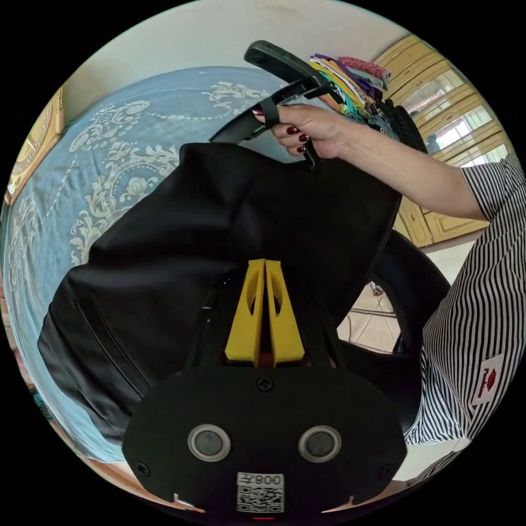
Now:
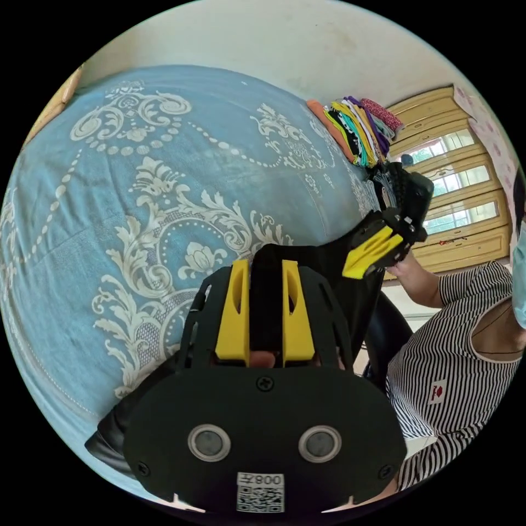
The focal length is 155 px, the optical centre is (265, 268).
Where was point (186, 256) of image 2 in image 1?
[127, 187]
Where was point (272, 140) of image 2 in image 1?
[222, 102]
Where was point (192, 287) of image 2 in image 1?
[127, 206]
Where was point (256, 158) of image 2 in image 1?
[201, 116]
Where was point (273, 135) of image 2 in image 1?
[225, 98]
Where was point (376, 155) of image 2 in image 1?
[362, 98]
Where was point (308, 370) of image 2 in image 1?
on the gripper
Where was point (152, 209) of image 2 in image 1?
[113, 167]
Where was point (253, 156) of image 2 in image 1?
[199, 115]
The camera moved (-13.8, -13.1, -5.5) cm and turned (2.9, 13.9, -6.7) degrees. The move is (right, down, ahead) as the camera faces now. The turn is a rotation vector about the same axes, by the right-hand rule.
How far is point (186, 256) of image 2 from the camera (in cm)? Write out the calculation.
Match in image 1: (127, 187)
Lens distortion: too large to triangulate
Depth ≈ 16.7 cm
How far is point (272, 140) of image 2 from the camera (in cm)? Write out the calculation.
Match in image 1: (222, 102)
Lens distortion: too large to triangulate
Depth ≈ 30.0 cm
